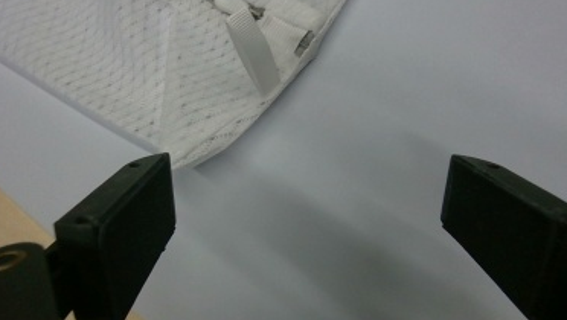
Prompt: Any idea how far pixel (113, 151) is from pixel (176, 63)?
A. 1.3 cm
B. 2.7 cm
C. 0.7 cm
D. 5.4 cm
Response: D

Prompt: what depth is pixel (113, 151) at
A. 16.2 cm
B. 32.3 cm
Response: A

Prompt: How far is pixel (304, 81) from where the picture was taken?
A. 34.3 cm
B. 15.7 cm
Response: B

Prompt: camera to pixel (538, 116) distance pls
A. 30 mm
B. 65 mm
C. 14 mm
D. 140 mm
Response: D

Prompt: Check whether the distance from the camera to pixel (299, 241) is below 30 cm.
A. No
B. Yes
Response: B

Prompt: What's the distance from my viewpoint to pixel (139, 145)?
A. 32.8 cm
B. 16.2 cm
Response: B

